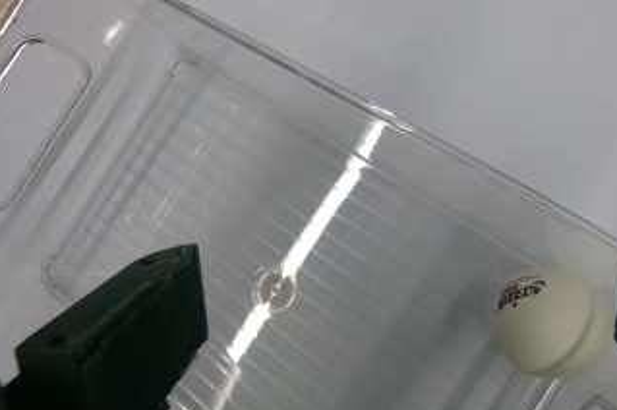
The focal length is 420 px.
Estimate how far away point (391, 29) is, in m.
0.215
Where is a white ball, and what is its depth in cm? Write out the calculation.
Location: (552, 327)
Endpoints: (524, 273), (572, 369)
Apparent size = √((572 − 524)² + (369 − 273)²) = 107 px
Actual size ≈ 3.7 cm
Depth = focal length × actual size ÷ apparent size = 420 × 3.7 ÷ 107 = 14.5 cm
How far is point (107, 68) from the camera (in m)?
0.250
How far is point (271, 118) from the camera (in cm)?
22.1
